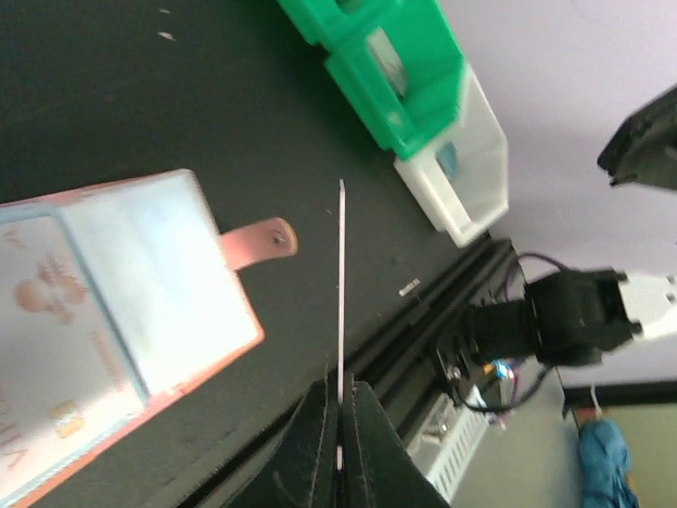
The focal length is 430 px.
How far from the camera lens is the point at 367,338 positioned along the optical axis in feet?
1.089

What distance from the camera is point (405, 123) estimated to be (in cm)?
38.9

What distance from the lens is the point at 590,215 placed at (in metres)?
0.655

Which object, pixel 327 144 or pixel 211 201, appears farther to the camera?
pixel 327 144

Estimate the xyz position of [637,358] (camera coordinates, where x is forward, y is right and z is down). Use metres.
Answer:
(0.666, 0.473, 0.166)

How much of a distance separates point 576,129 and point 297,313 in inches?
22.54

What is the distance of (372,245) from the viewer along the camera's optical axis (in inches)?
14.55

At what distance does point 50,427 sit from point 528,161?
0.704 metres

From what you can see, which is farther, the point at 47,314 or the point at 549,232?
the point at 549,232

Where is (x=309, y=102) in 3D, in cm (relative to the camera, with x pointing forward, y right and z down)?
(35.0, -2.4, -12.4)

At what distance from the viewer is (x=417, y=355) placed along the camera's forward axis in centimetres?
38.0

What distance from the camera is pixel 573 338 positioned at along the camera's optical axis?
14.50 inches

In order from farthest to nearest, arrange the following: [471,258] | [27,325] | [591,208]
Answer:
[591,208], [471,258], [27,325]

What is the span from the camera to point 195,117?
25.1cm

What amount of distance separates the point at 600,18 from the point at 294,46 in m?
0.490

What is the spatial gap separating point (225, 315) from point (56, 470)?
9.2 centimetres

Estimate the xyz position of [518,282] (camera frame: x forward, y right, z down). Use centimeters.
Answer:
(68.5, 29.0, 4.6)

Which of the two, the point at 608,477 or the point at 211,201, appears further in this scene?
the point at 608,477

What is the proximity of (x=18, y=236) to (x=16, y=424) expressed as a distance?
0.066m

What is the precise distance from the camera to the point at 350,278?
0.332 metres

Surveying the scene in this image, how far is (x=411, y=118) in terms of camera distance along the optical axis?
1.443ft

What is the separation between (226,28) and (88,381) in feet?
0.802

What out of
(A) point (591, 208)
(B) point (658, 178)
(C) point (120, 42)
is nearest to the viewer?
(B) point (658, 178)
